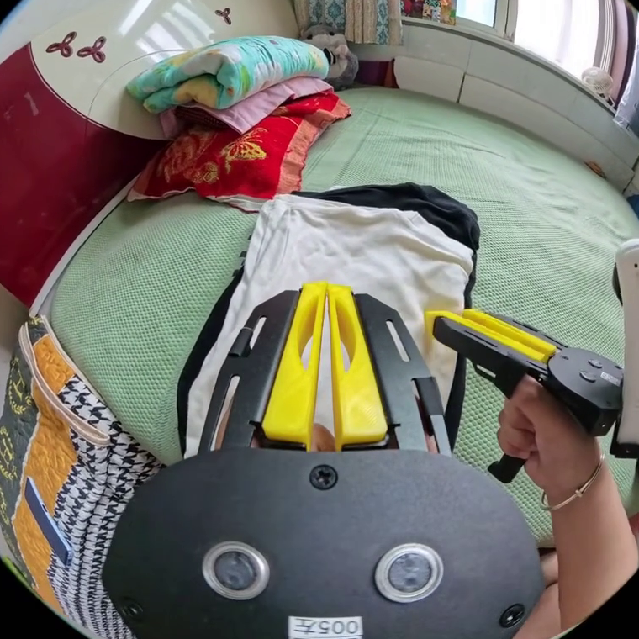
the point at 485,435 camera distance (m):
0.204
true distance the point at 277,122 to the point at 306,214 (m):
0.293
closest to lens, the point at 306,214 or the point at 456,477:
point at 456,477
